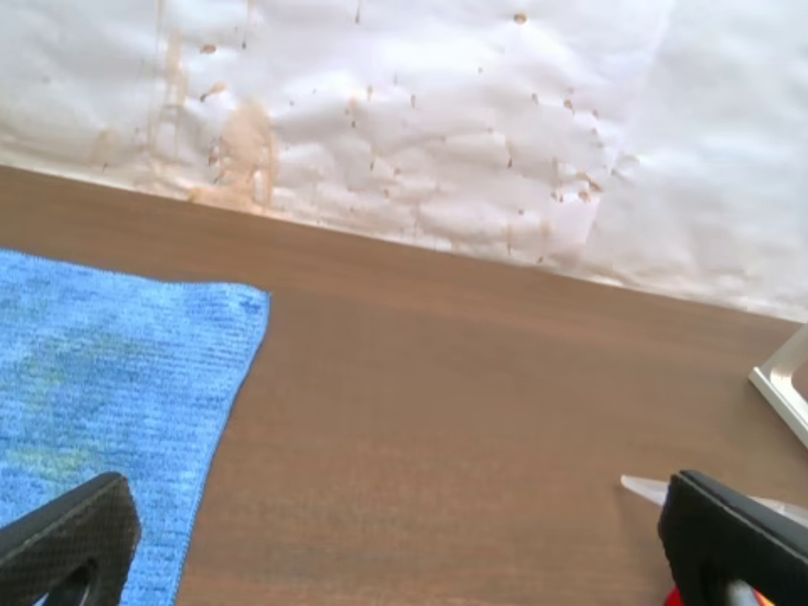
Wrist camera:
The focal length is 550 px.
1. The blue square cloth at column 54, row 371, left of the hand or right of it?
left
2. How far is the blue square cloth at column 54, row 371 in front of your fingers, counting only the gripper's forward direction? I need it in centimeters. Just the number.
20
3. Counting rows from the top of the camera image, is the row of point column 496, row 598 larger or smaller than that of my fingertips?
larger
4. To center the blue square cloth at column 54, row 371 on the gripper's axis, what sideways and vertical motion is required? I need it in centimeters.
left 22 and down 11
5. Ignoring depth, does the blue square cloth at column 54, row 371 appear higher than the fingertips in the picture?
yes
